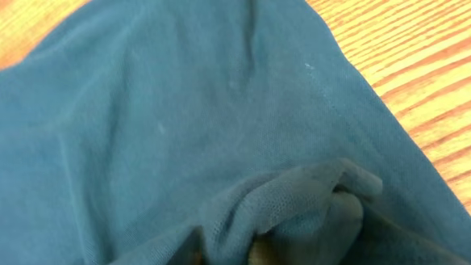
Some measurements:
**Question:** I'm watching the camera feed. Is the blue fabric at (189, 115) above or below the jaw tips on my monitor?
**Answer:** The blue fabric at (189, 115) appears above the jaw tips in the frame.

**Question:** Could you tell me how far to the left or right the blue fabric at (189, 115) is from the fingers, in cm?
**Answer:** Roughly 2.4cm left for the blue fabric at (189, 115).

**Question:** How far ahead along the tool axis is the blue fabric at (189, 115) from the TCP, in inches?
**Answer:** 3.7in ahead.

